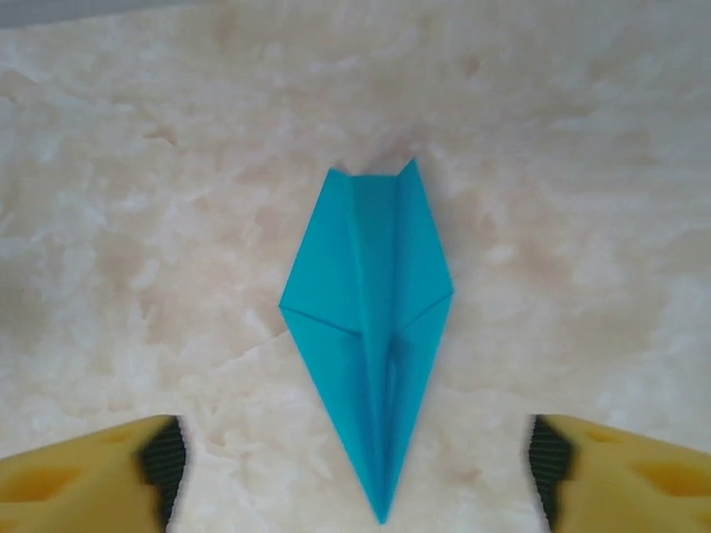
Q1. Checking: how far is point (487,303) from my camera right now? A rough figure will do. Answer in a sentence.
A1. Point (487,303) sits 0.26 m from the camera.

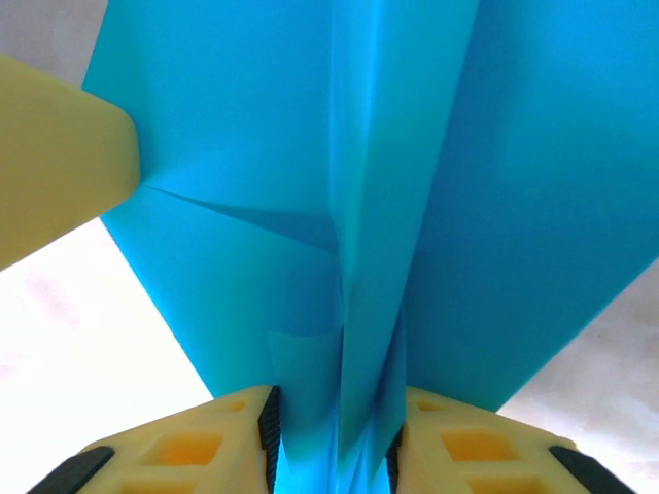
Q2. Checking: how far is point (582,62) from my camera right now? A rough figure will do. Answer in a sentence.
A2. Point (582,62) sits 0.08 m from the camera.

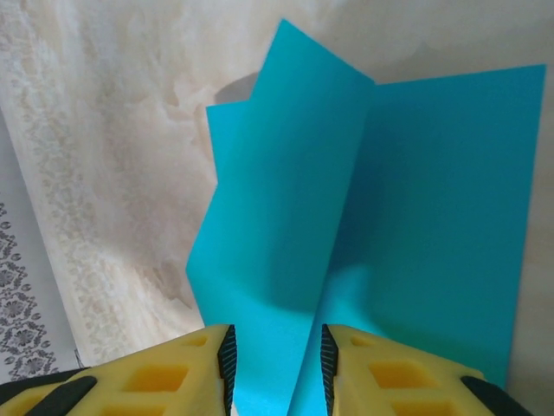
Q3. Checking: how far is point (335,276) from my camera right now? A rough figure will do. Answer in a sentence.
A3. Point (335,276) sits 0.10 m from the camera.

